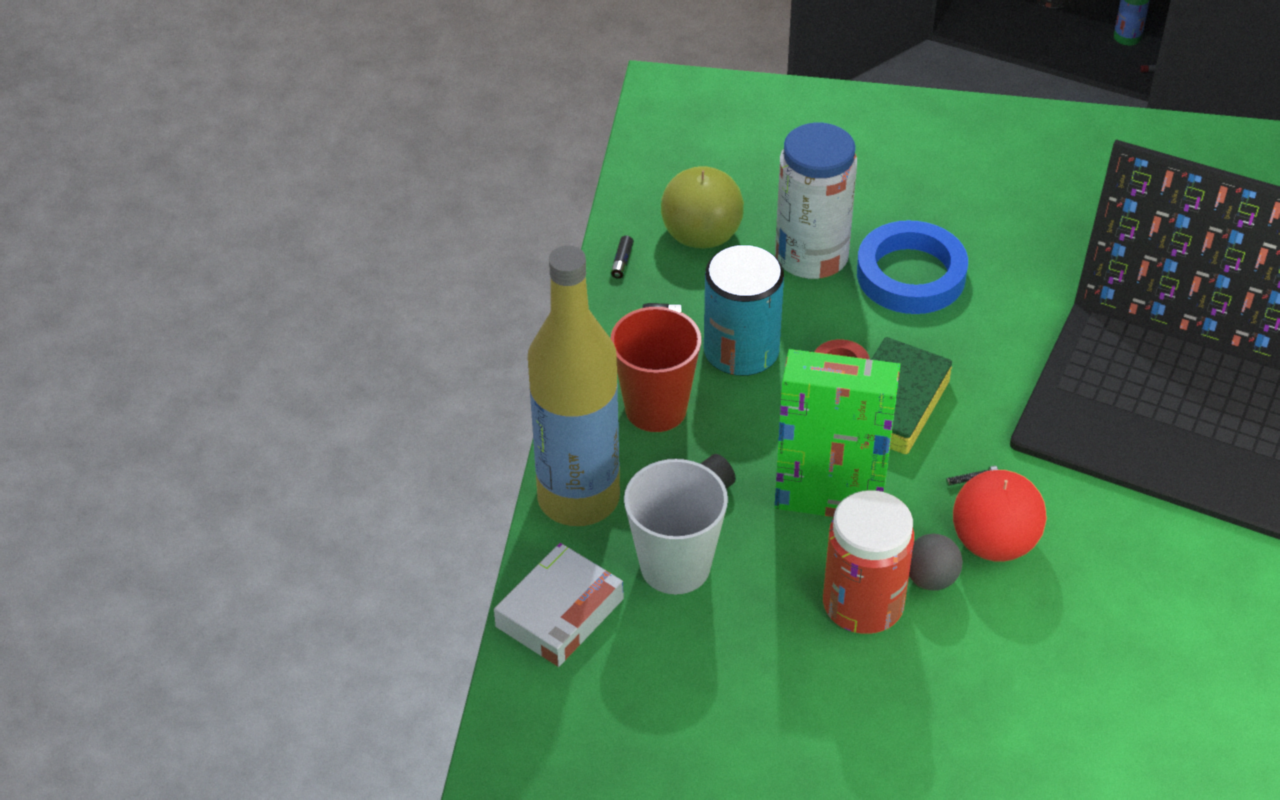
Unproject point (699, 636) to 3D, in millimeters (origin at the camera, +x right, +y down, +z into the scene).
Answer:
(52, 205, 1792)

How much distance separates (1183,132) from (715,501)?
774mm

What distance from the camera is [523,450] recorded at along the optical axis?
9.573 feet

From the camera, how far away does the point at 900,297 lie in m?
2.04

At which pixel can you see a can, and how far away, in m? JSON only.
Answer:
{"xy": [743, 310], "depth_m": 1.925}

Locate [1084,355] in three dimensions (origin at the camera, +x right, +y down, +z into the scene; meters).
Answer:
(0.429, -0.043, 1.993)

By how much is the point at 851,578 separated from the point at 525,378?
1334 millimetres

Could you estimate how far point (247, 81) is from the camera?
3469mm

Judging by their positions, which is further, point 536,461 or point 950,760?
point 536,461

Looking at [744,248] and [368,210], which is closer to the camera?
[744,248]

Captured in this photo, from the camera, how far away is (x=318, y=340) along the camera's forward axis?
306.5cm

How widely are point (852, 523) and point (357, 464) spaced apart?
131.3cm

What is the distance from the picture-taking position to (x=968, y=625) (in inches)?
70.77

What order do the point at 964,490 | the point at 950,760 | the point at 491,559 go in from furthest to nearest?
the point at 491,559
the point at 964,490
the point at 950,760

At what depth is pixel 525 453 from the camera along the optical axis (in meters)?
2.91

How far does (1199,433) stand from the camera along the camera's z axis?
1.93 m

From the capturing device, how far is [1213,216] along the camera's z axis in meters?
1.93

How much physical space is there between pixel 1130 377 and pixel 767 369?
34.6cm
